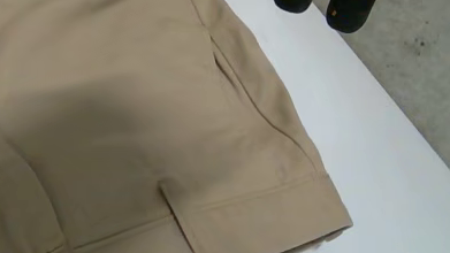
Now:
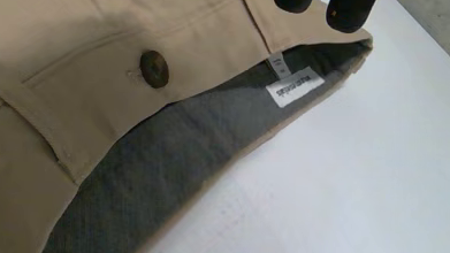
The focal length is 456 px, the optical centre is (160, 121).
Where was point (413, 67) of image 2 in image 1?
[357, 116]
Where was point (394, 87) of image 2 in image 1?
[334, 138]
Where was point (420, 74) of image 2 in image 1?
[363, 123]
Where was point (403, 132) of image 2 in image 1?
[337, 183]
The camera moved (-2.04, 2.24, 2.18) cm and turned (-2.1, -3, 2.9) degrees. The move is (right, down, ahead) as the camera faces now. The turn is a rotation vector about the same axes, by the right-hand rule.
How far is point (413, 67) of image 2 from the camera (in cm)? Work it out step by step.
Same point in image 1: (357, 116)
Lens distortion: small
With the camera's turn undone = (357, 116) rotated by (2.1, 3, -2.9) degrees = (385, 88)
Parallax in x = 385 - 413 = -28 px
Pixels from centre = 385 - 160 = 225 px
Depth = (focal length * move right - pixels from centre * move ahead) / parallax = (456 * (-2.04) - 225 * 2.18) / (-28) = (-930.24 - 490.5) / (-28) = -1420.74 / (-28) = 50.7 cm
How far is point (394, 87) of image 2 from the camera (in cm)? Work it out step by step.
Same point in image 1: (334, 138)
Lens distortion: small
With the camera's turn undone = (334, 138) rotated by (2.1, 3, -2.9) degrees = (362, 112)
Parallax in x = 362 - 394 = -32 px
Pixels from centre = 362 - 160 = 202 px
Depth = (focal length * move right - pixels from centre * move ahead) / parallax = (456 * (-2.04) - 202 * 2.18) / (-32) = (-930.24 - 440.36) / (-32) = -1370.6 / (-32) = 42.8 cm
